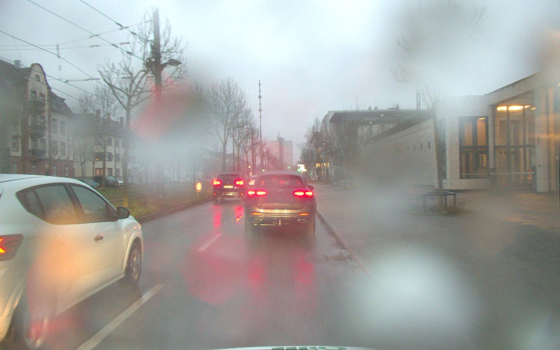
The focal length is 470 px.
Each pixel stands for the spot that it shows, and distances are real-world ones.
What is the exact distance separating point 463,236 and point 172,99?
44.0 feet

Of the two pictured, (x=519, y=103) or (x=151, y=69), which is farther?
(x=519, y=103)

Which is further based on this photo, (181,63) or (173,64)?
(173,64)

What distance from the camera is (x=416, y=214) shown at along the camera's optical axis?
53.0 feet

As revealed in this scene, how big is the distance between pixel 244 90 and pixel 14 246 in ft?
135

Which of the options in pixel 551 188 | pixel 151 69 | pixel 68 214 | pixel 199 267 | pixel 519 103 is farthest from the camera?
pixel 519 103

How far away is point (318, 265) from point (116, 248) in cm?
645

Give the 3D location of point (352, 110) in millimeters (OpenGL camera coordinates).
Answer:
(6302, 5439, -43589)

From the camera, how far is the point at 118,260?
18.6 feet

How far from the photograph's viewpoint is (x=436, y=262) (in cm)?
781

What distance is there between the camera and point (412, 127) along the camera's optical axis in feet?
151

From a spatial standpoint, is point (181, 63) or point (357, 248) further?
point (181, 63)

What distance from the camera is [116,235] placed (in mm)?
5655

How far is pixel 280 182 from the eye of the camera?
37.5 feet

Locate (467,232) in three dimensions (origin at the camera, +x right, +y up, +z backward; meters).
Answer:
(4.32, -1.35, -11.08)

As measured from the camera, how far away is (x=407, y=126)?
165ft

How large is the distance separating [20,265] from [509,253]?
7.60 m

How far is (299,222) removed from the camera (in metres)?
11.4

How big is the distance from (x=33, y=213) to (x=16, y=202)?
0.60 ft

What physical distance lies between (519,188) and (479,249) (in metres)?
21.8

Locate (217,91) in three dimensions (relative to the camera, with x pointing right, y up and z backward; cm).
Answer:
(-620, 711, -4349)

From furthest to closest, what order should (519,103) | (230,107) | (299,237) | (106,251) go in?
(230,107) → (519,103) → (299,237) → (106,251)

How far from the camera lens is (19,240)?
11.9 feet
